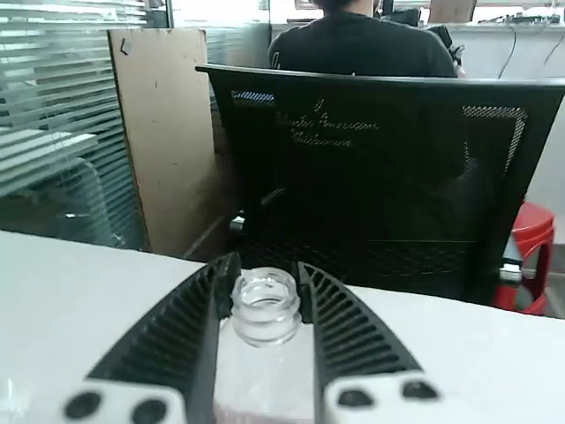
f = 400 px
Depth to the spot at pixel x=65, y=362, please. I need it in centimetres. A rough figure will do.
37 cm
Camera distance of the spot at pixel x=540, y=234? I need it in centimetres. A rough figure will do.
128 cm
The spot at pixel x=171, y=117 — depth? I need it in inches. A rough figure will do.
50 in
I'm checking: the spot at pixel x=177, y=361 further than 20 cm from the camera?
no
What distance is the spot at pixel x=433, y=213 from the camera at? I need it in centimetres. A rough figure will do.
60 cm
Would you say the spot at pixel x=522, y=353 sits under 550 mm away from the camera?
yes
